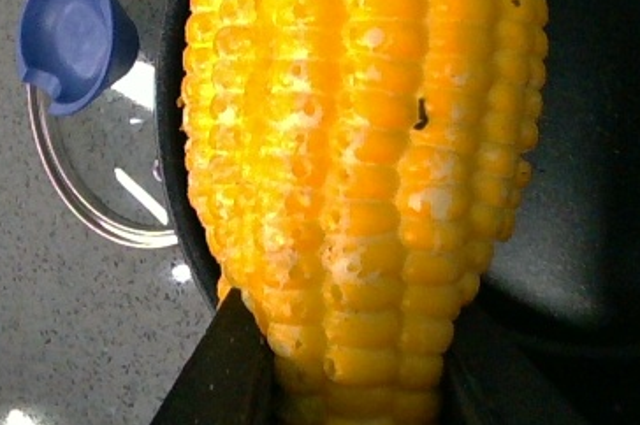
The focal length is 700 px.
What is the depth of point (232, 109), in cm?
8.4
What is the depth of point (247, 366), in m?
0.073
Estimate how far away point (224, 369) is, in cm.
7.3
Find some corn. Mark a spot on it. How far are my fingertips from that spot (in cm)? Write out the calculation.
Where the fingertips would meet: pixel (317, 269), depth ≈ 10.0 cm
Corn: pixel (364, 51), depth ≈ 7.5 cm
Ahead = object depth - fingertip depth = 7.5 - 10.0 = -2.5 cm
Right of the fingertips ≈ 0.3 cm
Down from the fingertips ≈ -2.9 cm
Distance = sqrt(ahead^2 + right^2 + down^2) = sqrt((-2.5)^2 + 0.3^2 + (-2.9)^2) = 3.8 cm
